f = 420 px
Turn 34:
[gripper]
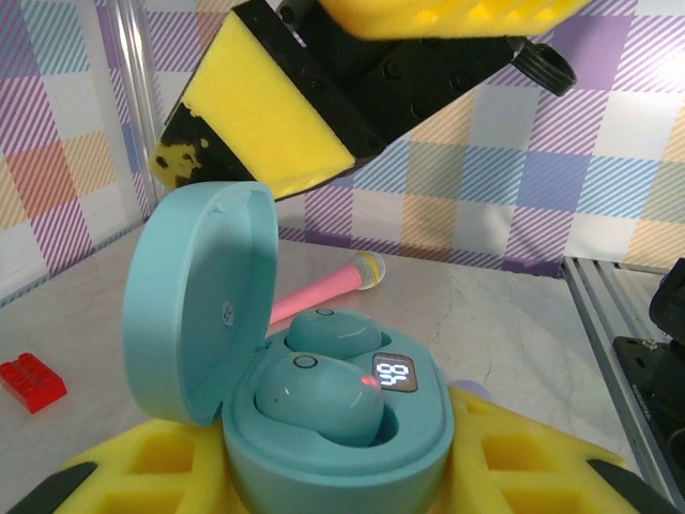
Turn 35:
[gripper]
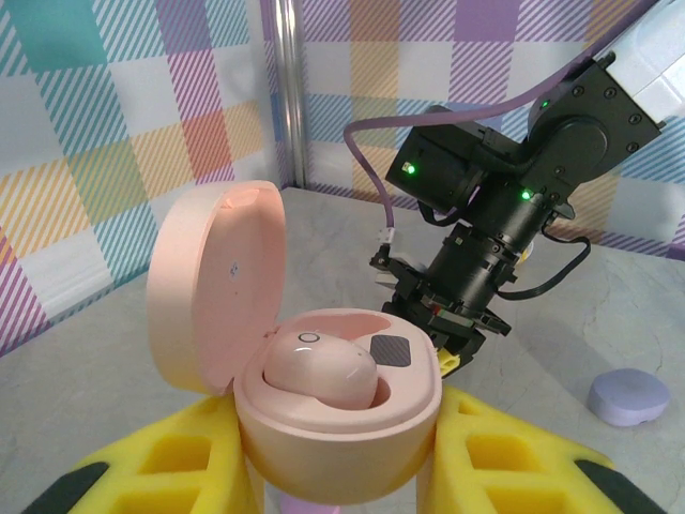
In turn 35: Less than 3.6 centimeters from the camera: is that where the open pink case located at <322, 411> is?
No

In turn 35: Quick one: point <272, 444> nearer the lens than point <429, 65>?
Yes

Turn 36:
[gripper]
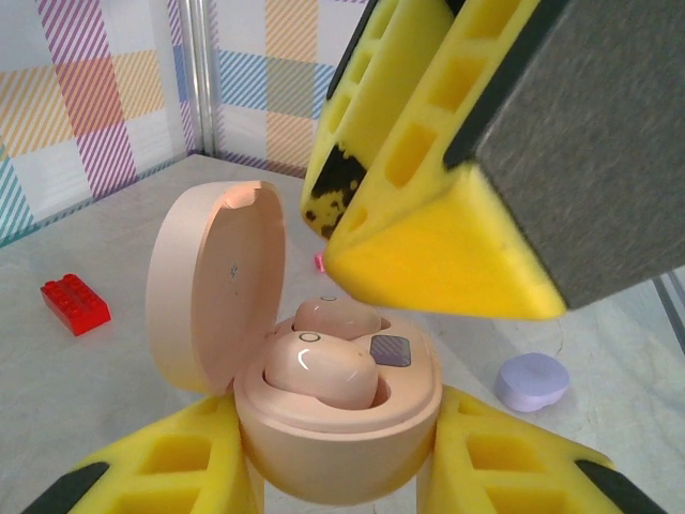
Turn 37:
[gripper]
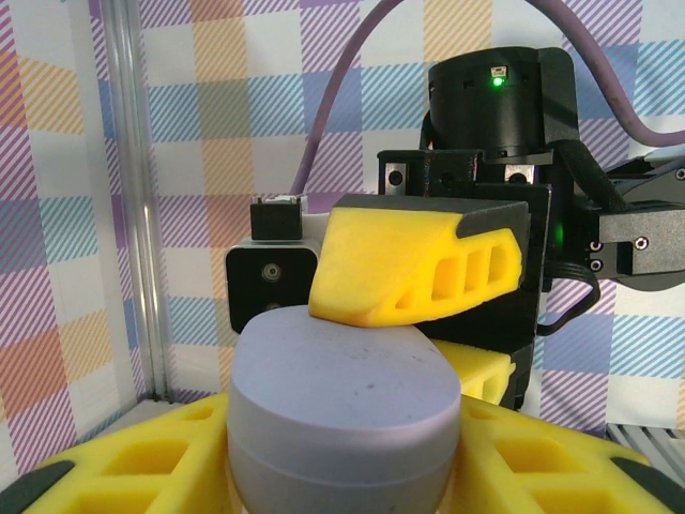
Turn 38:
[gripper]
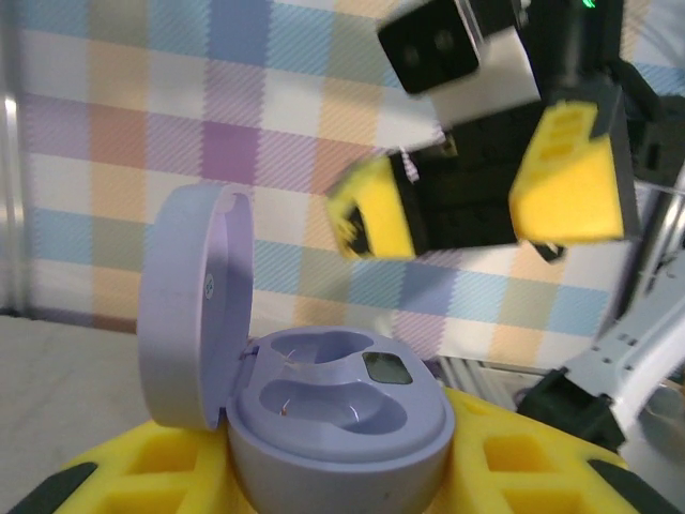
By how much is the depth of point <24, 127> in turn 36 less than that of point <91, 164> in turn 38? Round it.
18 centimeters

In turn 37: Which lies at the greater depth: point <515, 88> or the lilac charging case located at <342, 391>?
Point <515, 88>

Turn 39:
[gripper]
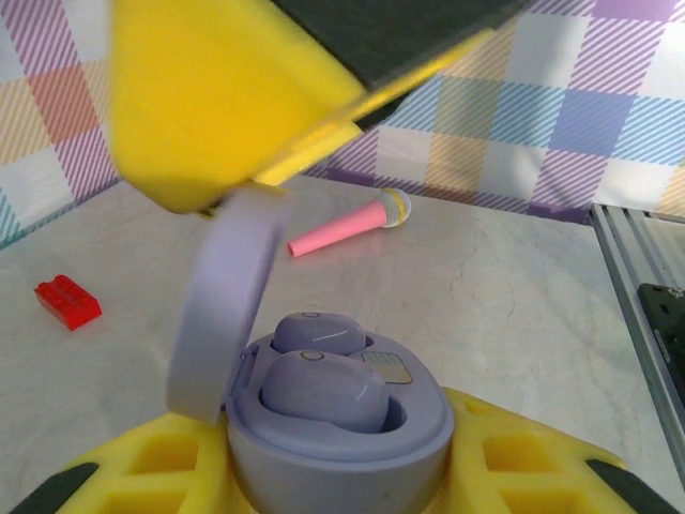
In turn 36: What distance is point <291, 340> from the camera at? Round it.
Approx. 8 centimeters

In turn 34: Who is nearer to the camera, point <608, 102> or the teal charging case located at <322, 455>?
The teal charging case located at <322, 455>

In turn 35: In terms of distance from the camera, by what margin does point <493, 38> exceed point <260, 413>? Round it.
Approx. 54 centimeters

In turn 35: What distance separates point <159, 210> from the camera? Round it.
Approx. 60 centimeters

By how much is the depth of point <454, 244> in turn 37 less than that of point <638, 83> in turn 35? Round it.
15 centimeters

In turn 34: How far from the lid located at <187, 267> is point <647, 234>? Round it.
Approx. 76 centimeters

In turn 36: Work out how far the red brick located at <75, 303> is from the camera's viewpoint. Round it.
Approx. 37 centimeters

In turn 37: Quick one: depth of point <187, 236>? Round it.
Approx. 72 centimeters

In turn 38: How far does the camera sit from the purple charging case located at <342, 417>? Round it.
Approx. 7 centimeters

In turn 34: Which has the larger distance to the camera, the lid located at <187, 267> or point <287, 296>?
Point <287, 296>

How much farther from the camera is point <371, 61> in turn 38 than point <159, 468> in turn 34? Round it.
55 centimeters

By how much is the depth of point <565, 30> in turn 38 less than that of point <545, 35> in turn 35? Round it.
35 centimeters

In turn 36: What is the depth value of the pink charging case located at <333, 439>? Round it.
Approx. 6 centimeters

